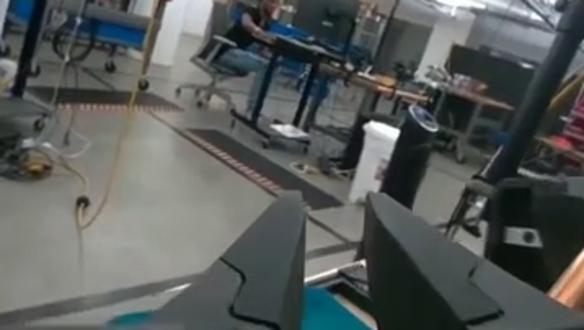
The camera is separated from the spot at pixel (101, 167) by 3.10 m.
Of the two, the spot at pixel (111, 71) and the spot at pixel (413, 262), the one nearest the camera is the spot at pixel (413, 262).
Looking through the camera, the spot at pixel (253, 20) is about 4.93 m away.
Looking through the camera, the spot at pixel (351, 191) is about 4.14 m away.
